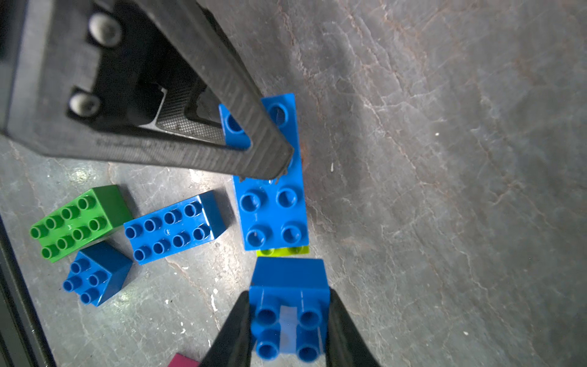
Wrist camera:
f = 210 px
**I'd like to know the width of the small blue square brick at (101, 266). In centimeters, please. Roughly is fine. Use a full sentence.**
To grasp the small blue square brick at (101, 266), the gripper must open about 4 cm.

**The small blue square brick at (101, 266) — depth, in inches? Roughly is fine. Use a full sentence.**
The camera sees the small blue square brick at (101, 266) at a depth of 6 in.

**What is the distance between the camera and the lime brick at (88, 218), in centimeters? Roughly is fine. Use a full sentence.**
The camera sees the lime brick at (88, 218) at a depth of 15 cm.

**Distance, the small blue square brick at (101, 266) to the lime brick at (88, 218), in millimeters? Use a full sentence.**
The estimated distance from the lime brick at (88, 218) to the small blue square brick at (101, 266) is 35 mm.

